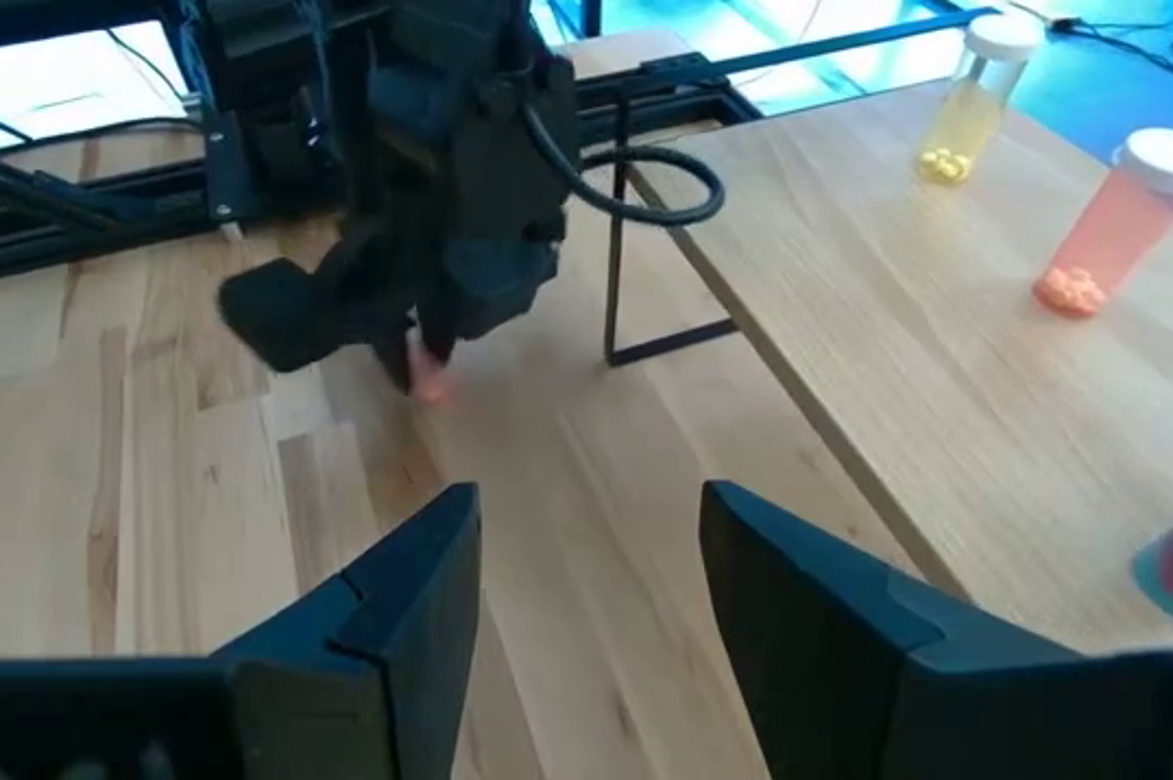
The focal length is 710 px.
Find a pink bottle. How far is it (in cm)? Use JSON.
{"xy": [1163, 173], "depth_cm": 21.1}
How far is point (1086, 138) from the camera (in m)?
2.10
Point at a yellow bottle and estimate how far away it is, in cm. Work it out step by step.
Pixel: (1004, 35)
Opposite edges: (951, 84), (1003, 111)
Size in pixels = sqrt((1003 - 951)^2 + (111 - 84)^2) = 59 px
Physical size ≈ 2.4 cm
Depth = focal length * physical size / size in pixels = 710 * 2.4 / 59 = 28.9 cm
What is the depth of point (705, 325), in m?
0.46
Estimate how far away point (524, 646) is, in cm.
33.1
